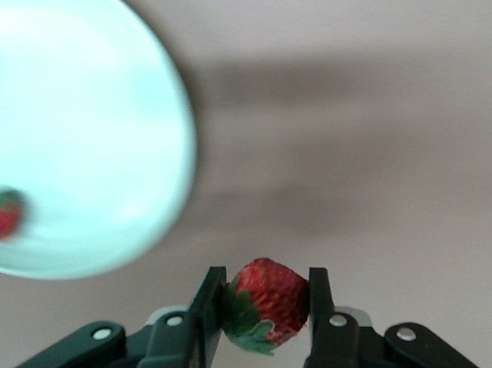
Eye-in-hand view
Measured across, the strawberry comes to 30 millimeters.
